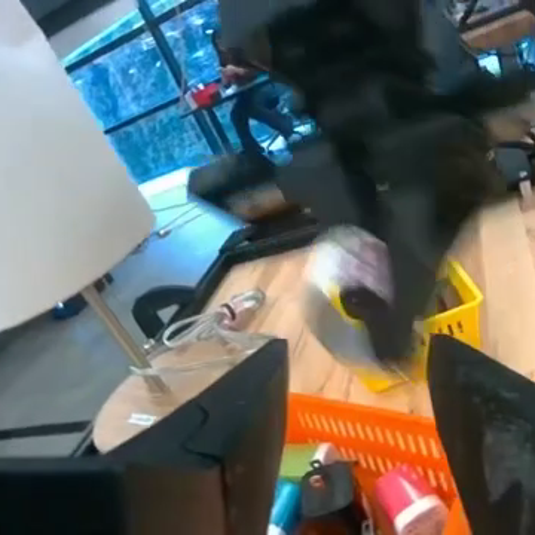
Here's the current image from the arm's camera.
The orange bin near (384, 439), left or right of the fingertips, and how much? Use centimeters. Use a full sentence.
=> The left/right displacement of the orange bin relative to the tool tip is 2.8 cm right.
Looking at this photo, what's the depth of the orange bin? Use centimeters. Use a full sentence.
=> The camera sees the orange bin at a depth of 29.0 cm.
